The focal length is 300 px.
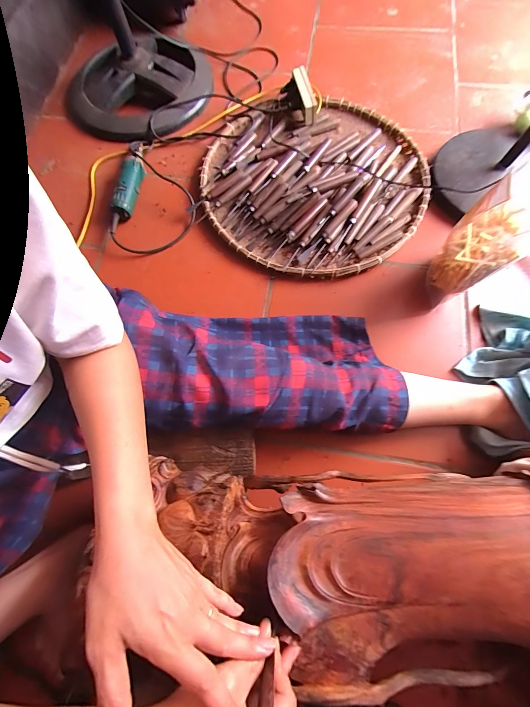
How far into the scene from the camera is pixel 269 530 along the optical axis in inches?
14.54

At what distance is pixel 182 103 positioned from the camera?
2.578 ft

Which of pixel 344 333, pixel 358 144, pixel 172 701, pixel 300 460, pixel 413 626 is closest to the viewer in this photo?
pixel 172 701

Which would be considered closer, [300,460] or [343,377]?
[343,377]

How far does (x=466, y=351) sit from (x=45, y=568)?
79.1 centimetres

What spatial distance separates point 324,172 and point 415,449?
2.099 feet

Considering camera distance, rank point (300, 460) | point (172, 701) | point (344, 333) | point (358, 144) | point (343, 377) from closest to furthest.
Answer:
1. point (172, 701)
2. point (343, 377)
3. point (300, 460)
4. point (344, 333)
5. point (358, 144)

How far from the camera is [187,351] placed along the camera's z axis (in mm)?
436

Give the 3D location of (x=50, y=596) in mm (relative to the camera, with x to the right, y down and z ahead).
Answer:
(-296, 336, 410)

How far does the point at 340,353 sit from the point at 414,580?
362 mm

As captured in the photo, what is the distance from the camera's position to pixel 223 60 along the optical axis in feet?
2.866

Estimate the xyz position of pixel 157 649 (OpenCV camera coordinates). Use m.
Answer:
(-0.077, 0.214, 0.214)

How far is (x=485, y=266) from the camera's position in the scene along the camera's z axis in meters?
0.496

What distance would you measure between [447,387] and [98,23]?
1.215 m

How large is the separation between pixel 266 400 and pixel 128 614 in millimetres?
268

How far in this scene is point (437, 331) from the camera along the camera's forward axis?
0.601m

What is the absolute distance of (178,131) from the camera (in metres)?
0.805

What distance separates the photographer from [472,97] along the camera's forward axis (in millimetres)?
783

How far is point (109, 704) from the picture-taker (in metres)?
0.198

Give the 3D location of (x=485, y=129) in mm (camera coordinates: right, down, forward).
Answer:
(543, -552, 731)

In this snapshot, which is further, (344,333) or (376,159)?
(376,159)

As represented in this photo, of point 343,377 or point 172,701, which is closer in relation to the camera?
point 172,701

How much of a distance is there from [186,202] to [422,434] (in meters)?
0.728
